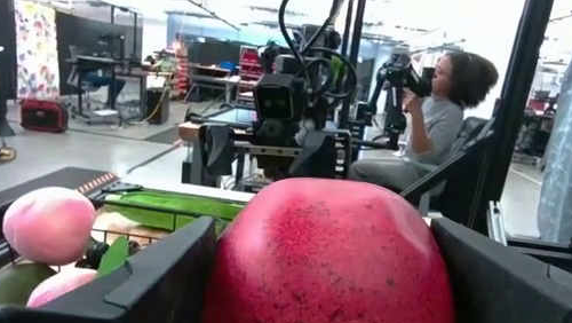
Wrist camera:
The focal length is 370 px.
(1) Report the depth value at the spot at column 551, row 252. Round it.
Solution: Approx. 0.7 metres
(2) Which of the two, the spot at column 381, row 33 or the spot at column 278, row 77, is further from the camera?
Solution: The spot at column 381, row 33
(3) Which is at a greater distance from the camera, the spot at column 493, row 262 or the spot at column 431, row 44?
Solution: The spot at column 431, row 44
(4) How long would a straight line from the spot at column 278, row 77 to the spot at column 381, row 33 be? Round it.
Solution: Approx. 4.9 metres
